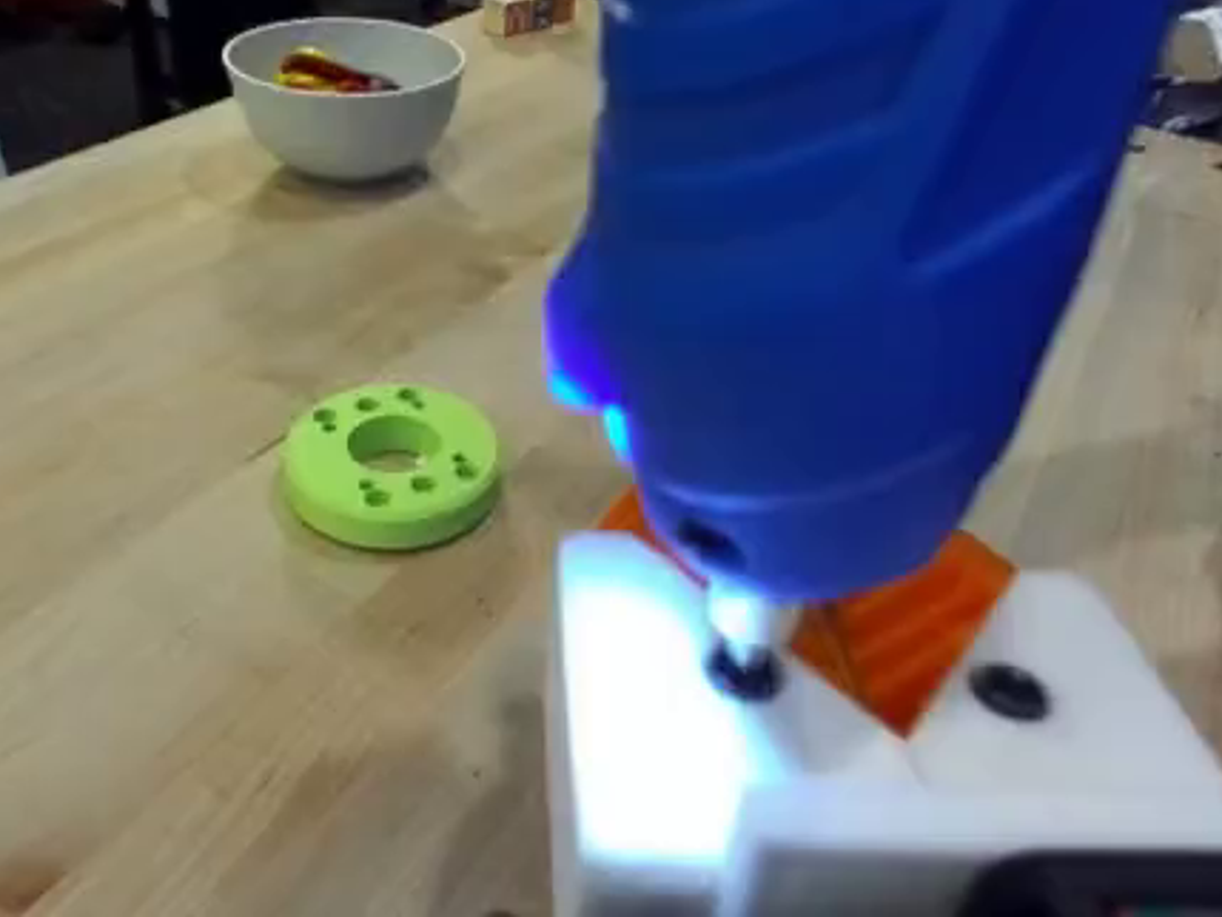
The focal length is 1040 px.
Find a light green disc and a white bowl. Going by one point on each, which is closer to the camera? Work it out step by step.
Light green disc: pixel (388, 448), depth ≈ 44.1 cm
White bowl: pixel (363, 135), depth ≈ 61.6 cm
Depths: 44.1 < 61.6
Closer to the camera: light green disc
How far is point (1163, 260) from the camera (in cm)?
65.2
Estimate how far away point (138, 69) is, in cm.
279.7
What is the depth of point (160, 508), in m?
0.416
